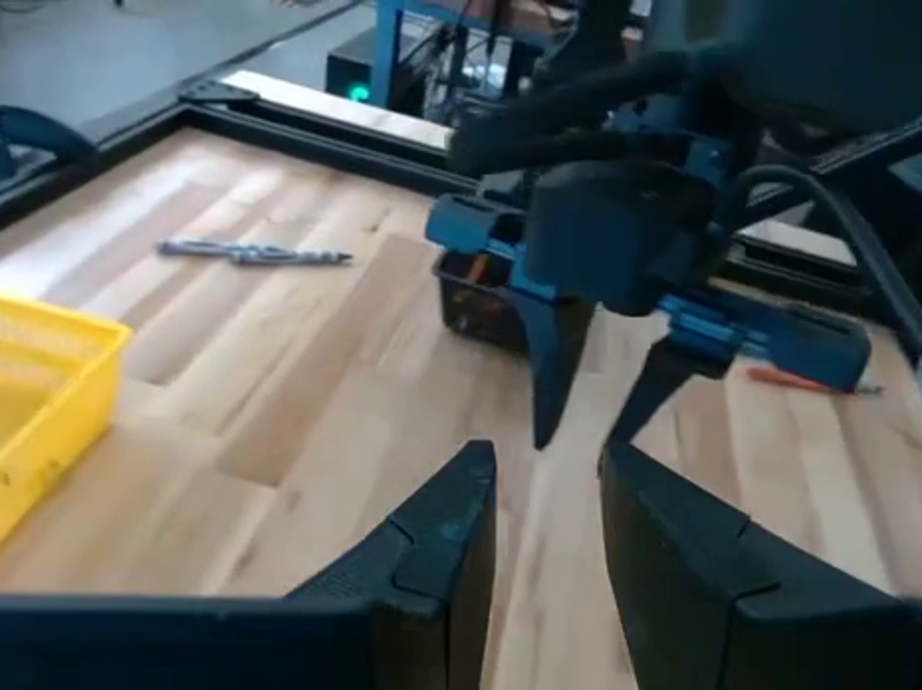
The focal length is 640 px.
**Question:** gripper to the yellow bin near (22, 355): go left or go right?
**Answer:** left

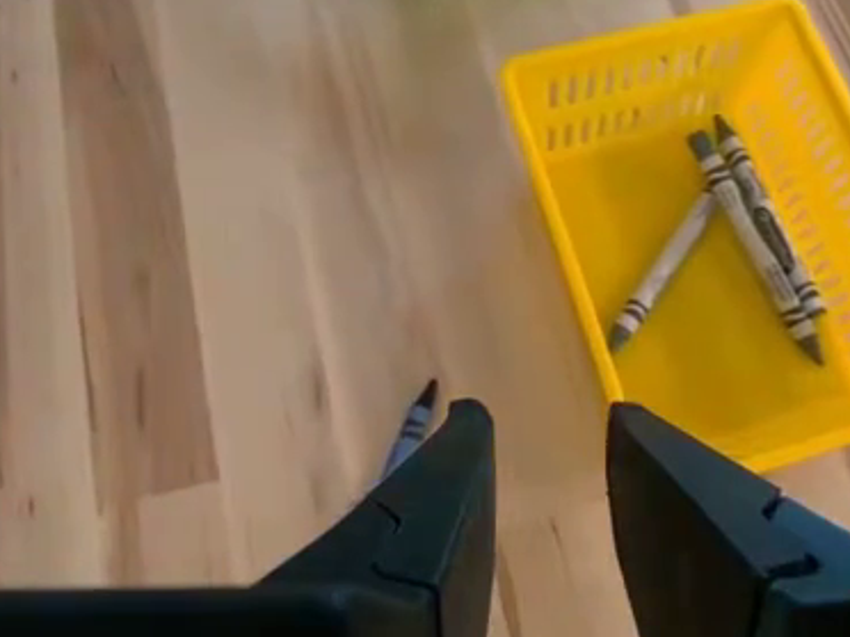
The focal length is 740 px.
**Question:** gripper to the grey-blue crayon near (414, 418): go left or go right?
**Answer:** left

